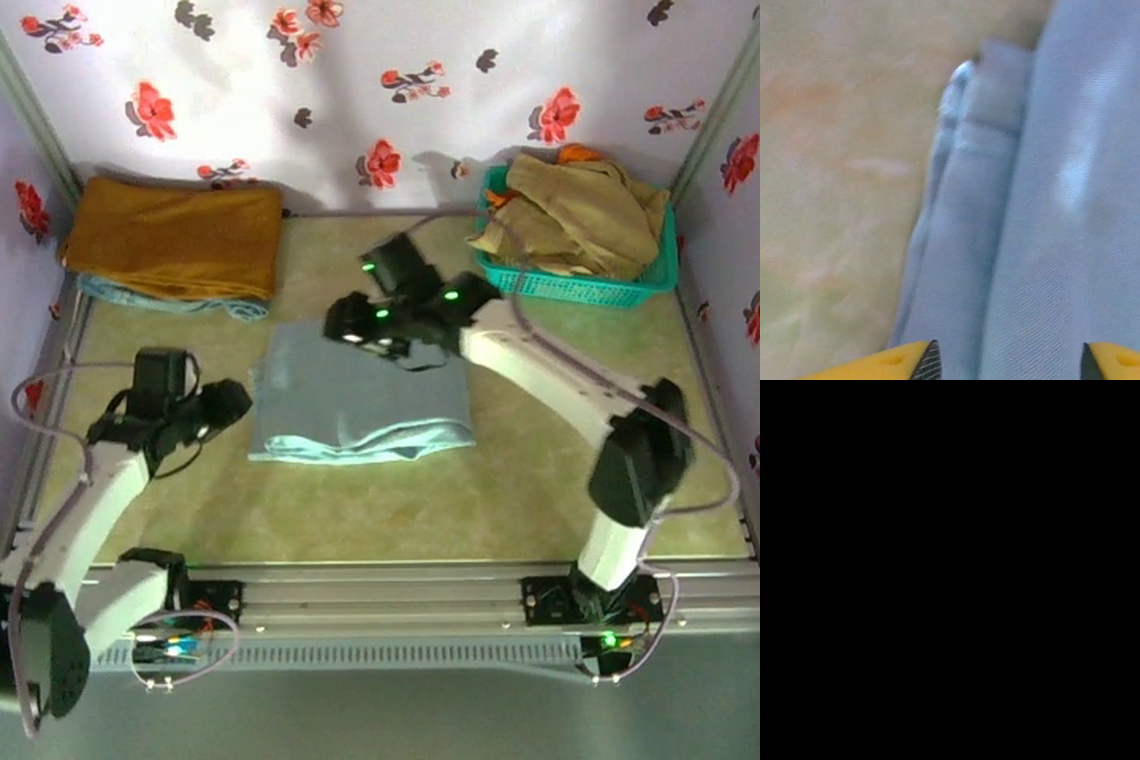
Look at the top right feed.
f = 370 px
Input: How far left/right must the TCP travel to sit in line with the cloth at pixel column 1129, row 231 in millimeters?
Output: 68 right
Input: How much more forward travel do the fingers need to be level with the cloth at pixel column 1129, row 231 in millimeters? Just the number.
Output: 117
